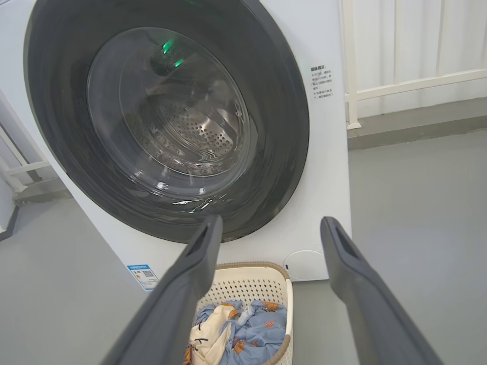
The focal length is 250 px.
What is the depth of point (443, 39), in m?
1.002
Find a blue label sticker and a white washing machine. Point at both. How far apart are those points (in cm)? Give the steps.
Blue label sticker: at (142, 272), depth ≈ 65.5 cm
White washing machine: at (174, 95), depth ≈ 45.5 cm
Gap across the image ≈ 42.5 cm
Depth gap = 65.5 - 45.5 = 20.0 cm
Total distance = √(gap across the image² + depth gap²) = √(42.5² + 20.0²) = 47.0 cm
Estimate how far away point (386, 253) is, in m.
0.642
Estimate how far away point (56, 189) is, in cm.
138.5
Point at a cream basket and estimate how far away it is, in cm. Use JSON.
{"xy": [248, 282], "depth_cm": 56.9}
